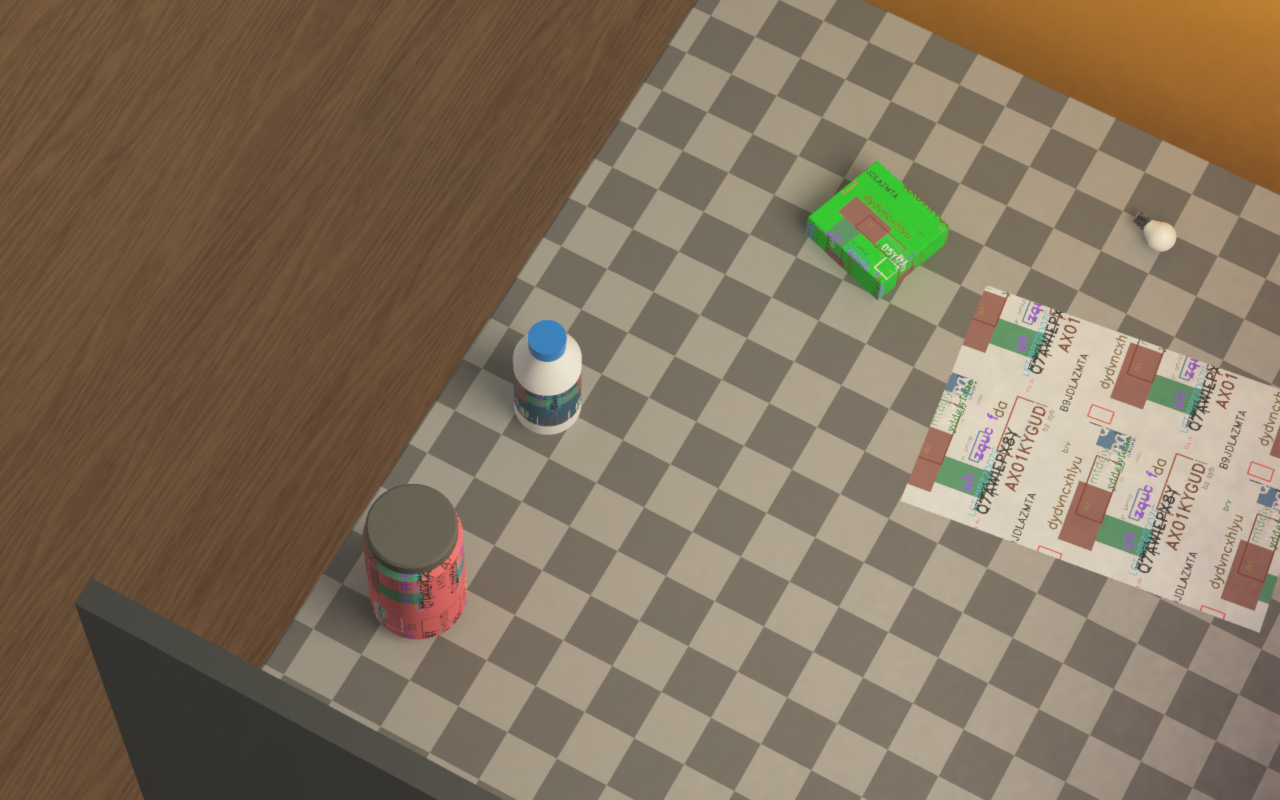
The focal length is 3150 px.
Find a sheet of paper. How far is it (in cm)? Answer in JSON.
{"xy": [1109, 457], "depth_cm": 251.8}
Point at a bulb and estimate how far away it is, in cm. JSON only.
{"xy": [1156, 232], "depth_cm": 258.5}
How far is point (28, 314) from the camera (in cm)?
354.1
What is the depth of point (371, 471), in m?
3.464
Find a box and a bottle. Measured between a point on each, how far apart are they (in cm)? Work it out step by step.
Box: at (877, 230), depth ≈ 257.1 cm
Bottle: at (547, 379), depth ≈ 243.8 cm
Offset in the image plane ≈ 29.2 cm
Depth offset = 257.1 − 243.8 = 13.3 cm
Straight-line distance = √(offset in the image plane² + depth offset²) = √(29.2² + 13.3²) = 32.1 cm
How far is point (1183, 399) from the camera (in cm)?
254.2
